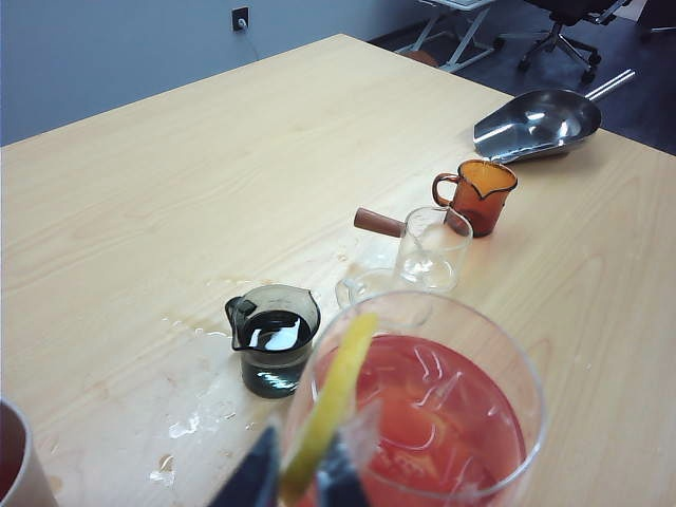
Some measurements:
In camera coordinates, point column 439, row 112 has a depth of 72.1 cm.
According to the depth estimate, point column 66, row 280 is 40.4 cm from the camera.
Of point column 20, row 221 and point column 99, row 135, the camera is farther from point column 99, row 135.
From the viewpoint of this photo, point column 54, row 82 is 158.6 cm away.
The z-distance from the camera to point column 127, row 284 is 40.7 cm.
